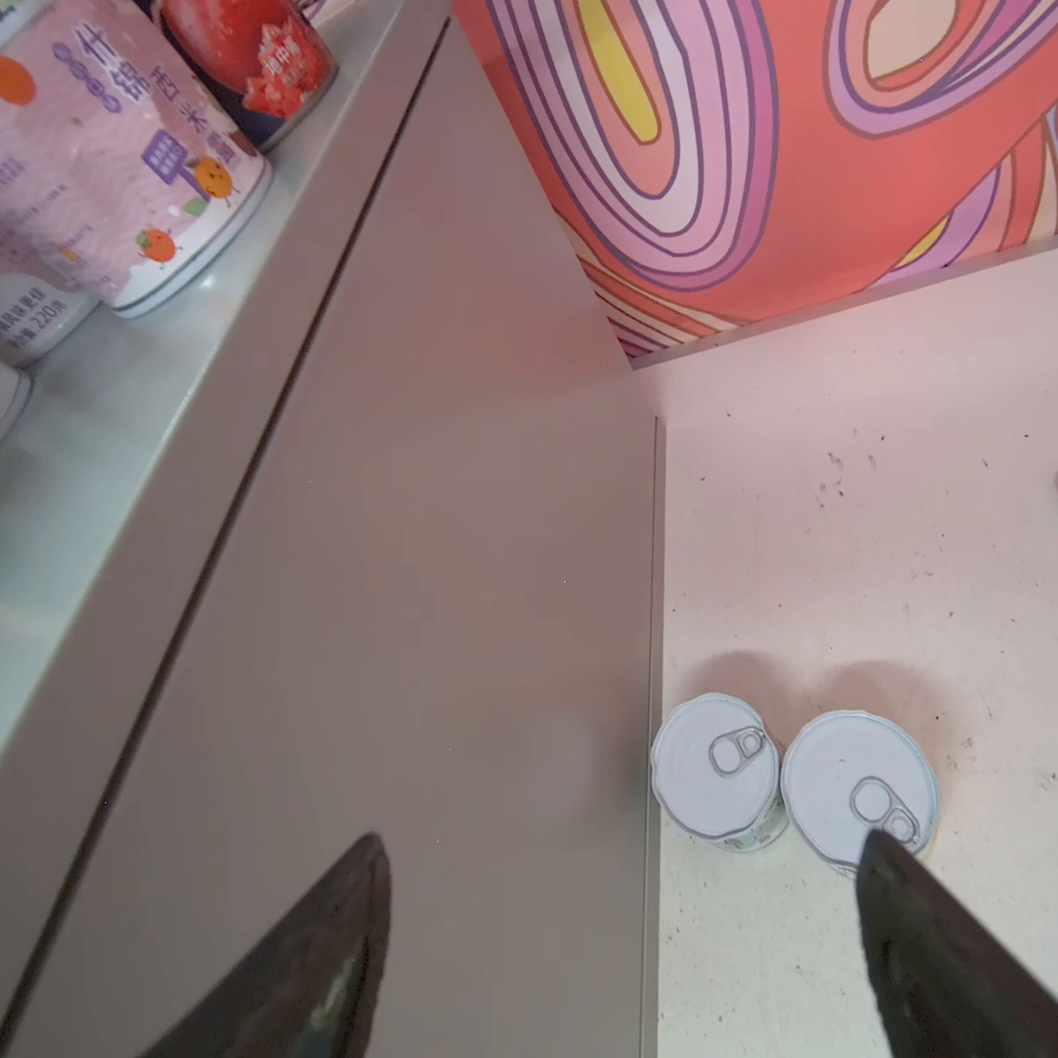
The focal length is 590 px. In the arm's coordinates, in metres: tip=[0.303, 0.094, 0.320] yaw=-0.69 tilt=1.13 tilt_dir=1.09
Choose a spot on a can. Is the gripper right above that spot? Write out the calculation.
Can: at (714, 751)
Where the gripper would land: (831, 942)
Error right in the image ≈ -0.040 m
Error up in the image ≈ 0.085 m
Image right, in the arm's axes = (cos(yaw), sin(yaw)) = (cos(-0.69), sin(-0.69)) = (0.771, -0.637)
Image up, in the arm's axes = (-sin(yaw), cos(yaw)) = (0.637, 0.771)
Move = error right * image right + error up * image up = -0.040 * (0.771, -0.637) + 0.085 * (0.637, 0.771) = (0.023, 0.091) m
Target = tip + move = (0.303, 0.094) + (0.023, 0.091) = (0.326, 0.185) m
Distance to move = sqrt(0.023^2 + 0.091^2) = 0.094 m
Lined up (within 0.02 m)? 0.094 >= 0.02, so no
